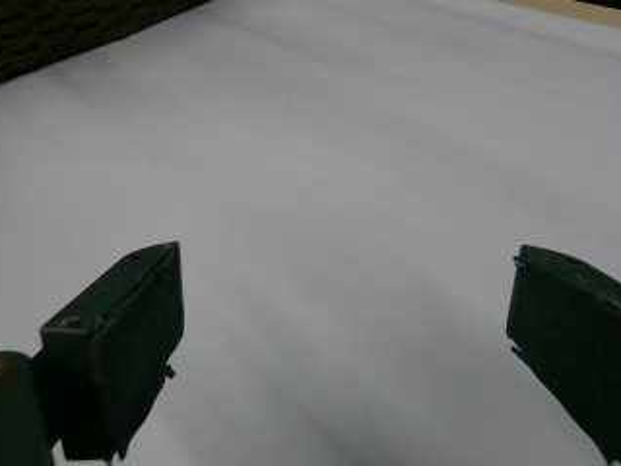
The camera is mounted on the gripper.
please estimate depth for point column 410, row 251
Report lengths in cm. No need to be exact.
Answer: 20 centimeters
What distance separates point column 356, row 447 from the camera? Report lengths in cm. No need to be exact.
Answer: 15 centimeters
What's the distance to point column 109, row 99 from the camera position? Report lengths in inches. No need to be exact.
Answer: 12 inches
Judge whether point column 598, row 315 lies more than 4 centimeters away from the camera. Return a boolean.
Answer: True
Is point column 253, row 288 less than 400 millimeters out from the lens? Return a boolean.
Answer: True
